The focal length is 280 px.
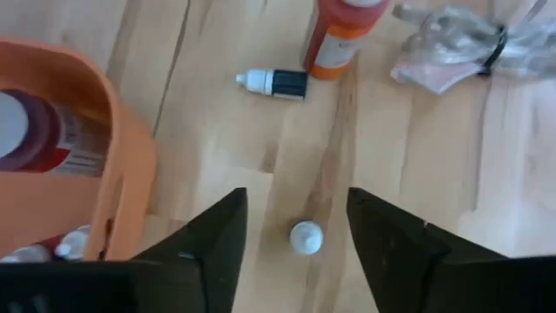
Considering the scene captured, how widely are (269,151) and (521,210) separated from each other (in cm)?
18.4

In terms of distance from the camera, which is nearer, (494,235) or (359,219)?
(359,219)

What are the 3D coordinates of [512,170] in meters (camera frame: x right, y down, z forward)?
(0.170, 0.011, 0.202)

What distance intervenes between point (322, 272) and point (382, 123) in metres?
0.112

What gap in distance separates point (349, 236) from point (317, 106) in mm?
93

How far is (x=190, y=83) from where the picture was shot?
201 millimetres

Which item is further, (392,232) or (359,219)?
(359,219)

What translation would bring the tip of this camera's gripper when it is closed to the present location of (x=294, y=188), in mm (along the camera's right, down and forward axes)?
(2, 4, 86)

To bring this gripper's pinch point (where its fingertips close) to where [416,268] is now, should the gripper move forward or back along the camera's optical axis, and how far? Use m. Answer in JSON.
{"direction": "back", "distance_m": 0.042}

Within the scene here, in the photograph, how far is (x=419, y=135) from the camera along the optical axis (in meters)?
0.202

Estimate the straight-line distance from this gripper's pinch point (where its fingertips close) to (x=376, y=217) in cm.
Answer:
3.0

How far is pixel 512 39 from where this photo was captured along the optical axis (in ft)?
0.591

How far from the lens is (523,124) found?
20.6 centimetres

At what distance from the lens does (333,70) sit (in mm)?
187

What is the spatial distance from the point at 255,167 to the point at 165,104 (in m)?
0.077

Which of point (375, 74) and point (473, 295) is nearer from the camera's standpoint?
point (473, 295)

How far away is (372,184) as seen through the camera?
197mm

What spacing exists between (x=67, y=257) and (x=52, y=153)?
59 mm

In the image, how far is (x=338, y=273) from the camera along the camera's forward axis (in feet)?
0.622

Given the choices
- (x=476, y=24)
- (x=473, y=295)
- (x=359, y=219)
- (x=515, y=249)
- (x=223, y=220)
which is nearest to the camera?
(x=473, y=295)

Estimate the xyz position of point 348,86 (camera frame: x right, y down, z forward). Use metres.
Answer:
(0.052, -0.050, 0.204)

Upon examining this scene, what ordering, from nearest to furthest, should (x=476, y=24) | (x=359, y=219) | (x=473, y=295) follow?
(x=473, y=295)
(x=359, y=219)
(x=476, y=24)

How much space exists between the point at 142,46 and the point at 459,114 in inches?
9.24

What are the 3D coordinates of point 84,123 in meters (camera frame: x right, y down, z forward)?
(-0.098, -0.016, 0.143)

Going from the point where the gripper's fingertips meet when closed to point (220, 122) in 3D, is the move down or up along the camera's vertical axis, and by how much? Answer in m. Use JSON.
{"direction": "up", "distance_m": 0.042}

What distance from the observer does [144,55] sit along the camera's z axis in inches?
7.94

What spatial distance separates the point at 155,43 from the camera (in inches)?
7.99
